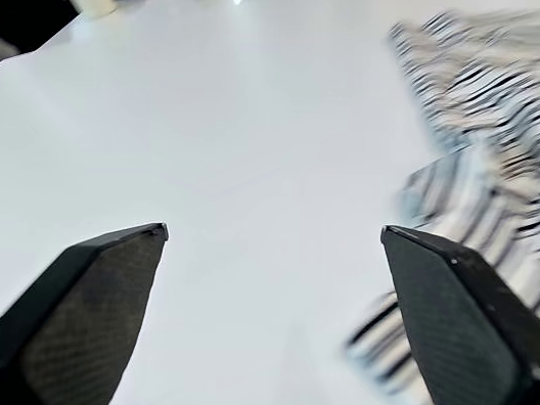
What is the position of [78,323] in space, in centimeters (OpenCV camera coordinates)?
(-3.7, 2.3, 6.0)

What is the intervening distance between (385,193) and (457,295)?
143 millimetres

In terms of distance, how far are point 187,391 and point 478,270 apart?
0.452 ft

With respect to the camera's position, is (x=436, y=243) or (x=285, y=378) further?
(x=285, y=378)

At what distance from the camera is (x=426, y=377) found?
68mm

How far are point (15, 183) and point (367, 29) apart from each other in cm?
39.8

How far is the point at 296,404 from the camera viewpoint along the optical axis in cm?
12.9

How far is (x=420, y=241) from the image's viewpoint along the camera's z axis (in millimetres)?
74

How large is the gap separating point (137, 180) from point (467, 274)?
255 mm

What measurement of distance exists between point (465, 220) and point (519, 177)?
41mm

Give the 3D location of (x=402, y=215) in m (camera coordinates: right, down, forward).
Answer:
(0.079, 0.008, 0.180)

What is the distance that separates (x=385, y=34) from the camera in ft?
1.13

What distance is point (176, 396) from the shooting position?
143 mm

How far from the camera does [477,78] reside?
0.25 meters

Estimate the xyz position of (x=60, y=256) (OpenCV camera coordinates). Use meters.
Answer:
(-0.045, 0.012, 0.068)

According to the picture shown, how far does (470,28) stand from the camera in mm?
309

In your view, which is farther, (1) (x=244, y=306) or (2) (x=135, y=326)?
(1) (x=244, y=306)

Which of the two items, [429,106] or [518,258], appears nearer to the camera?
[518,258]

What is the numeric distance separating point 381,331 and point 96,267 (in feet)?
0.41

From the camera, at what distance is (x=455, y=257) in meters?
0.06

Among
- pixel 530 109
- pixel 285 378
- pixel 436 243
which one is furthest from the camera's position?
pixel 530 109

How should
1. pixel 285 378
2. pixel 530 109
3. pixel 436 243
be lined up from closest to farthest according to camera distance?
pixel 436 243
pixel 285 378
pixel 530 109

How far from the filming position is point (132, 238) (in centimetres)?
8.2
